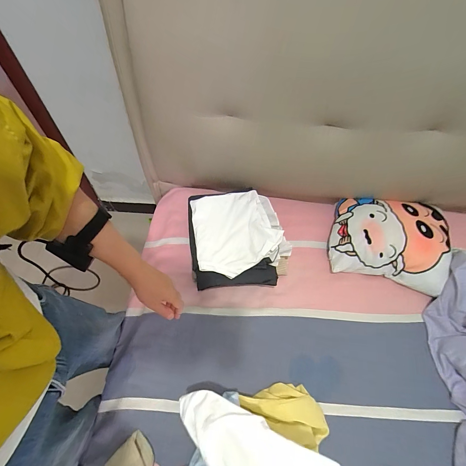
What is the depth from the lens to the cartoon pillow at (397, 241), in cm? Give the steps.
Edges: (331, 227), (451, 256)
Physical size parallel to the image plane ~ 42.7 cm
Size in pixels = sqrt((451 - 331)**2 + (256 - 227)**2) = 123 px
Focal length ~ 270 px
Distance from the camera = focal length * physical size / size in pixels = 270 * 42.7 / 123 = 93.7 cm
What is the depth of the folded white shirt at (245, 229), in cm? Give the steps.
Edges: (196, 258), (290, 245)
Physical size parallel to the image plane ~ 29.0 cm
Size in pixels = sqrt((290 - 196)**2 + (258 - 245)**2) = 95 px
Distance from the camera = focal length * physical size / size in pixels = 270 * 29.0 / 95 = 82.4 cm
